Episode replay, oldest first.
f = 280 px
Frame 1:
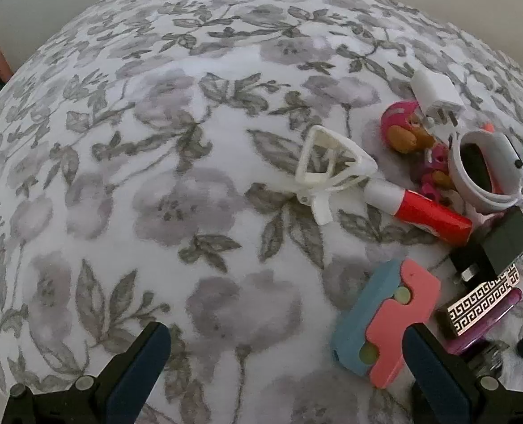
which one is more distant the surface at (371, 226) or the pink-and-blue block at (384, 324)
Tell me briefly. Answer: The surface at (371, 226) is the more distant one.
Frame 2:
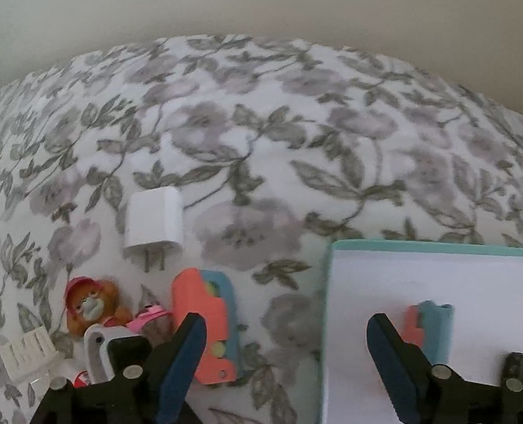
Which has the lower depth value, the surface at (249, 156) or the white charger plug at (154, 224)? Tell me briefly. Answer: The white charger plug at (154, 224), I think.
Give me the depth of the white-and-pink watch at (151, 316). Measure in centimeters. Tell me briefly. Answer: The white-and-pink watch at (151, 316) sits about 14.9 cm away.
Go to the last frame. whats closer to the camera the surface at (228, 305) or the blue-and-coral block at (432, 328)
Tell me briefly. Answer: The blue-and-coral block at (432, 328) sits closer.
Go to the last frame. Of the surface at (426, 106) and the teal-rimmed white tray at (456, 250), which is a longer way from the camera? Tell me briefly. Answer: That's the surface at (426, 106).
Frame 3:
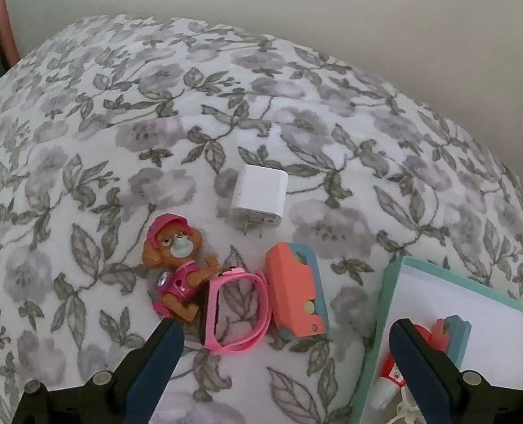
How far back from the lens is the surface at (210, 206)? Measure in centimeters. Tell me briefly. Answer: 23.4 cm from the camera.
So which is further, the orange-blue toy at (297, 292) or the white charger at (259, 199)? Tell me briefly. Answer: The white charger is further away.
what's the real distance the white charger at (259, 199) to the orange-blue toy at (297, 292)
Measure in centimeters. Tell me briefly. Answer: It comes to 7.7 cm.
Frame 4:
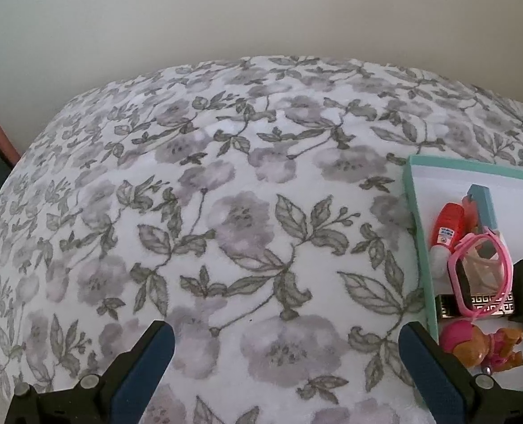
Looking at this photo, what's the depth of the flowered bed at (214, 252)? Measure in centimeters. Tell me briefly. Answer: The flowered bed at (214, 252) sits about 24.6 cm away.
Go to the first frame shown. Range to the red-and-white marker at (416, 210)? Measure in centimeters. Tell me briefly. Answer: Roughly 14.7 cm.
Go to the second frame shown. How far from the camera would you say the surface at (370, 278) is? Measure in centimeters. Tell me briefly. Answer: Roughly 17.5 cm.
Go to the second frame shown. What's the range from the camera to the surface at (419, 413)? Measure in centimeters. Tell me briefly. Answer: It's 5.0 cm away.
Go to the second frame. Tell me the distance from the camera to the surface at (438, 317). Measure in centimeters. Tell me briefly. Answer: The camera is 12.4 cm from the surface at (438, 317).
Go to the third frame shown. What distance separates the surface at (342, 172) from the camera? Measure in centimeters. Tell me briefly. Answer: The surface at (342, 172) sits about 26.3 cm away.
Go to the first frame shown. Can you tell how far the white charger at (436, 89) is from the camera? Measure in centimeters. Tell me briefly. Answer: I'd say 18.7 cm.
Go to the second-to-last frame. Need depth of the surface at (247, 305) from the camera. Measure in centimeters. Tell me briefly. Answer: It's about 19.7 cm away.
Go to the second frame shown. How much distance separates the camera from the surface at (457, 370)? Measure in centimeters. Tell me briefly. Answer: Roughly 13.8 cm from the viewpoint.
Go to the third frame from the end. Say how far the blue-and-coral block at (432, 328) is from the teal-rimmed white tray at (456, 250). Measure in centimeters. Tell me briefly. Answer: Close to 7.0 cm.
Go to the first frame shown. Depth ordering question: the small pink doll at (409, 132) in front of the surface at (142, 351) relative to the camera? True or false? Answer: False.
